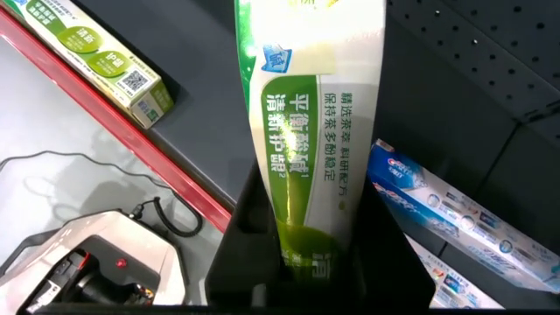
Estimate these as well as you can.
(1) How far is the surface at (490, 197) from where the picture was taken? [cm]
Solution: 31.0 centimetres.
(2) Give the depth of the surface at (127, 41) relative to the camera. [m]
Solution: 0.301 metres.
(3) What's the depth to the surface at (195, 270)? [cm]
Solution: 110.9 centimetres.
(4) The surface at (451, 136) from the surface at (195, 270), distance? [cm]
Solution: 104.5 centimetres.
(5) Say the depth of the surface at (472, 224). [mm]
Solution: 252 millimetres.
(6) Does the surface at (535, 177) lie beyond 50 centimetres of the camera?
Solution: Nope.
